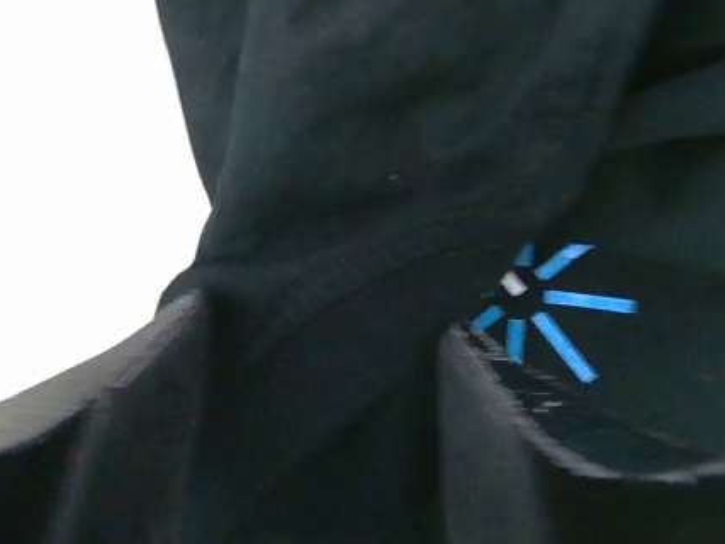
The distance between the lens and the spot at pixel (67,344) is 17.5 cm.
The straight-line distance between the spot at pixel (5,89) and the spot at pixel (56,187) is 2.9 cm.
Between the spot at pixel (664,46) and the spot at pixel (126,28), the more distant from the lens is the spot at pixel (126,28).
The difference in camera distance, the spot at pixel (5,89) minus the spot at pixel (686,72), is 4.3 cm.
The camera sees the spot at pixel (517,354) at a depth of 16.7 cm.
